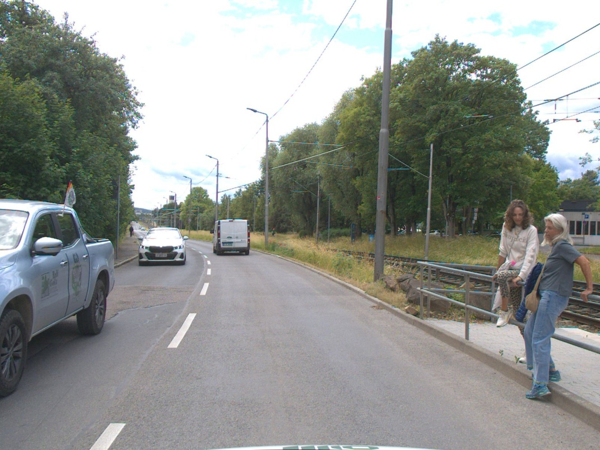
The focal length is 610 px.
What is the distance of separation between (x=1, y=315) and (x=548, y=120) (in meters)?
63.2

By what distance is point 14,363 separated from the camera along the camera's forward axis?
18.2ft

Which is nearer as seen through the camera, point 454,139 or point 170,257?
point 170,257

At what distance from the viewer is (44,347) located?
6.22 meters

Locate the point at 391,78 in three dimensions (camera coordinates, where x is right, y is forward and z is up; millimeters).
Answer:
(2210, 14644, 3379)

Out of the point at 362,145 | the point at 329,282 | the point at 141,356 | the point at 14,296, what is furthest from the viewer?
the point at 362,145

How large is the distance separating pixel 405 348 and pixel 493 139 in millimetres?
38219

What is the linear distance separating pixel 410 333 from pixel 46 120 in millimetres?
18237

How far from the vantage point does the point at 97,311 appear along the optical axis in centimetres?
869

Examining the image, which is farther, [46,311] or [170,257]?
[170,257]

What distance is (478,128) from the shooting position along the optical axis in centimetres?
4597

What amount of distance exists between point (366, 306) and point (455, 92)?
133 ft

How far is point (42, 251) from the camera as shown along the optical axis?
647 centimetres

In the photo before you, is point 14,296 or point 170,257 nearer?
point 14,296

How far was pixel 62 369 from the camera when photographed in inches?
256

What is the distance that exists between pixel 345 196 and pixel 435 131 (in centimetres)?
3071

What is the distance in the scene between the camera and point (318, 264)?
78.3 feet

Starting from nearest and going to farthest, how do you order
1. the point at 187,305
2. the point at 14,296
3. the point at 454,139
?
1. the point at 14,296
2. the point at 187,305
3. the point at 454,139

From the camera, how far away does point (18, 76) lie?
24.5m

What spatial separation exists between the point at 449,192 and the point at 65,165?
31.6m

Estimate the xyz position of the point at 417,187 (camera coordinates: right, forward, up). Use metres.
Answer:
(10.59, 54.72, 3.24)

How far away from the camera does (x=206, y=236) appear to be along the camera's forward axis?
7314cm

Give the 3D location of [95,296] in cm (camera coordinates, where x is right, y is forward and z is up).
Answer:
(-283, 839, -94)
